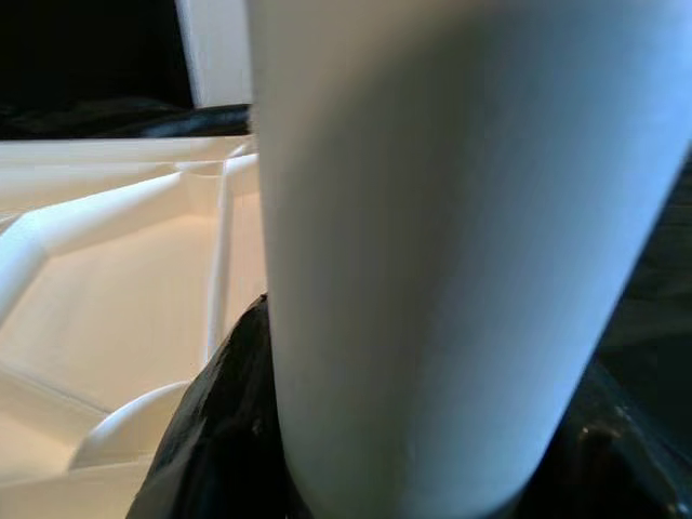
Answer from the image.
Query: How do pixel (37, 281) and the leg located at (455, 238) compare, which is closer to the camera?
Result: the leg located at (455, 238)
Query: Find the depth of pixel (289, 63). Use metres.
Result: ~0.046 m
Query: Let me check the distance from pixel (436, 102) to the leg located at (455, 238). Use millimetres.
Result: ~14 mm
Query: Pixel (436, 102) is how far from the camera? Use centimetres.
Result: ~4.1 cm
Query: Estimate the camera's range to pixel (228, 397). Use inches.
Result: ~2.4 in
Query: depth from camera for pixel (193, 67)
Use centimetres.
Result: ~50.7 cm
